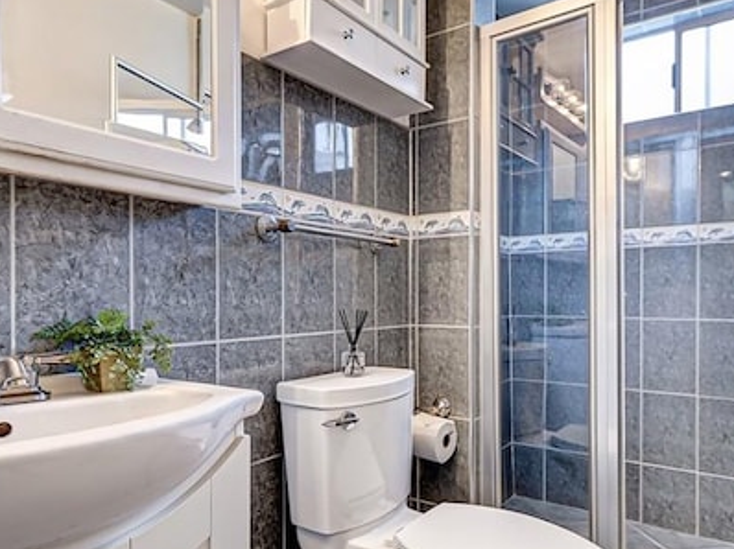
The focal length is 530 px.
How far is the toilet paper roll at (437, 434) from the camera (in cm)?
167.5
